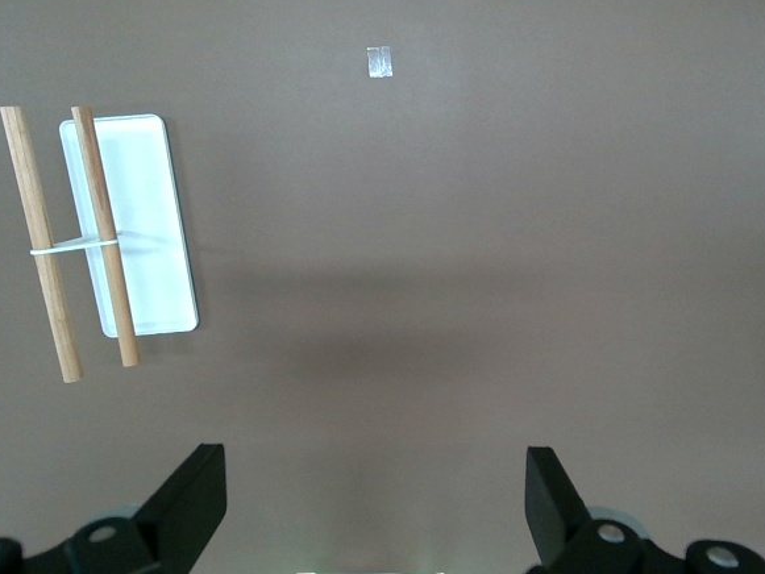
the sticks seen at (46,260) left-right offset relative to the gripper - left by 11.9 inches
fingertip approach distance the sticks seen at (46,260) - 10.9 inches
